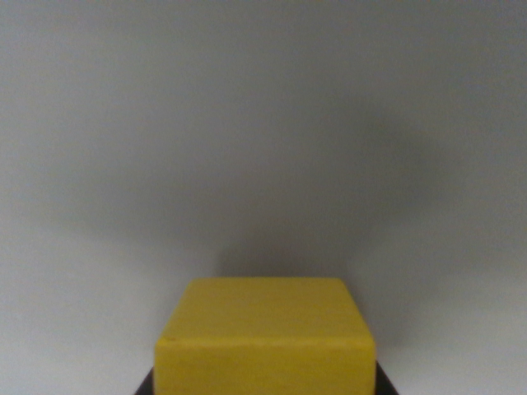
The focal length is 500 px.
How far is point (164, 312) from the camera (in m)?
0.15
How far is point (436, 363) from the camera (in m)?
0.16
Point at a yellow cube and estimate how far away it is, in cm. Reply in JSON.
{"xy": [255, 335], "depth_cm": 9.9}
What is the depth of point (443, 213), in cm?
14.7
